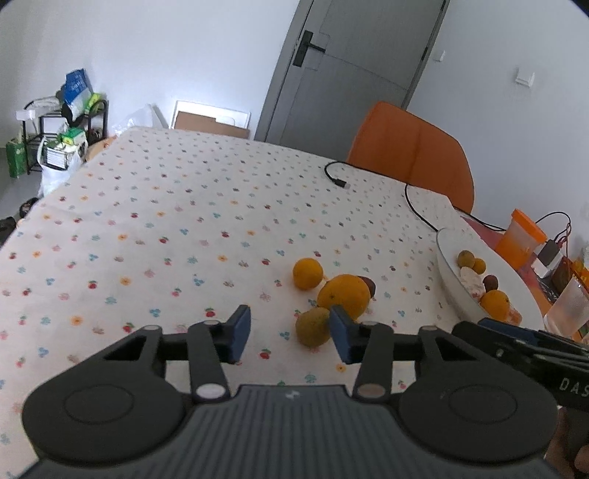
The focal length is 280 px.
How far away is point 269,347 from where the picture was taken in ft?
0.558

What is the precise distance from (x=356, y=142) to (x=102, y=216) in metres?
0.591

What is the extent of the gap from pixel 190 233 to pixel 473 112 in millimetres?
1416

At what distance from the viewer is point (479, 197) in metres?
1.008

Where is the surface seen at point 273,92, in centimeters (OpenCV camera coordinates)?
(-11.1, -89.5, 142.0)

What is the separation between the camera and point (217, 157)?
0.369m

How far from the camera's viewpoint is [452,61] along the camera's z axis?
111.7cm

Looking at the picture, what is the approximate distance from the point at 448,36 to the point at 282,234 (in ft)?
5.964

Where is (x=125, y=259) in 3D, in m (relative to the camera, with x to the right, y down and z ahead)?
(-0.128, 0.010, 0.182)

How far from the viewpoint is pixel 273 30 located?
1188 mm

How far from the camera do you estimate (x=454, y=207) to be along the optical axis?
24.35 inches

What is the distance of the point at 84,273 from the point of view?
0.157m

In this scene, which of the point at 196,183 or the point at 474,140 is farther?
the point at 474,140

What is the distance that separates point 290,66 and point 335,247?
4.814 ft

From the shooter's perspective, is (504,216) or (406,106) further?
(406,106)

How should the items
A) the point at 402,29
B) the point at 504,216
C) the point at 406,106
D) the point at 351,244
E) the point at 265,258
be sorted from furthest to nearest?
1. the point at 406,106
2. the point at 402,29
3. the point at 504,216
4. the point at 351,244
5. the point at 265,258

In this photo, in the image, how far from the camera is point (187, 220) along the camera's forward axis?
241mm

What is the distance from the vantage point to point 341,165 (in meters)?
0.507

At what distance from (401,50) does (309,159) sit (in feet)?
4.935

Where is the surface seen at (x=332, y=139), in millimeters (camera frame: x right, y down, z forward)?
(251, -680, 1645)

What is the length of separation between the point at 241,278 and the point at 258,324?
1.70 inches

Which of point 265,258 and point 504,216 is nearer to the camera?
point 265,258

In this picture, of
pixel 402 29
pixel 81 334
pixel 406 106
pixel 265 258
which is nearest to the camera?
pixel 81 334
